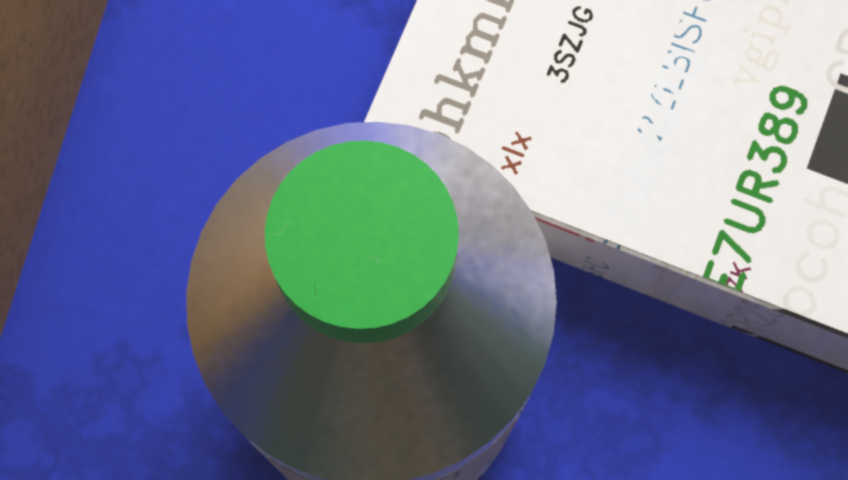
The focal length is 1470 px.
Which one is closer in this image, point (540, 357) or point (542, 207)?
point (540, 357)

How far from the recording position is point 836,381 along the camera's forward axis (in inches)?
15.09

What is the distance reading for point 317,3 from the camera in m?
0.408

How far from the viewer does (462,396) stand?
0.843 ft

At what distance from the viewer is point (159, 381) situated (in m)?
0.382

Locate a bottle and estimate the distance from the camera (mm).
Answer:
(372,305), 224 mm

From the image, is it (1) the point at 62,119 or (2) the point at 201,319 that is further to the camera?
(1) the point at 62,119

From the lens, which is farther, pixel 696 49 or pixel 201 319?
pixel 696 49

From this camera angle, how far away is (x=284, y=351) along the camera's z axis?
0.817 feet

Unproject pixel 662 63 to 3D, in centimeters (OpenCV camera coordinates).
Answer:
(6.0, -4.4, 36.9)

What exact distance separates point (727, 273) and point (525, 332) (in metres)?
0.108

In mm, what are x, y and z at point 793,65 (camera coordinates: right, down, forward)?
(93, -44, 369)

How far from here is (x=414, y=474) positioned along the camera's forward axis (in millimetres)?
265

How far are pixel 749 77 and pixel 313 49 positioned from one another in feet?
0.389

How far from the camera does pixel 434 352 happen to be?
24.7cm

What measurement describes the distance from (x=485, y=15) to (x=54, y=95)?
11.4 cm

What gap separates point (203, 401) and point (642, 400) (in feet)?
0.375

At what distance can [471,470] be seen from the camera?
31.1 cm
